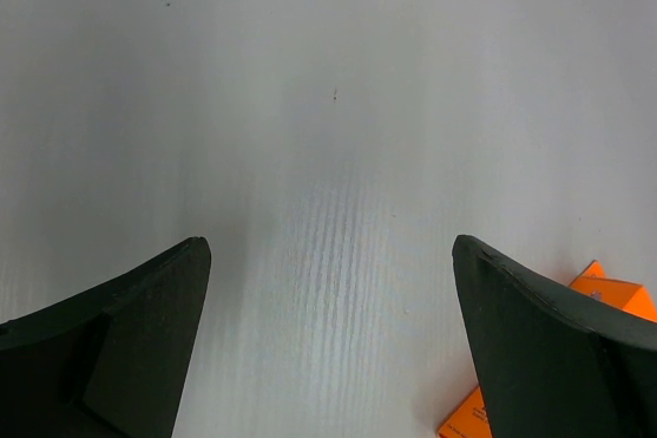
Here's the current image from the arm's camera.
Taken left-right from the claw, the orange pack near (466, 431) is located 7.0 cm to the right.
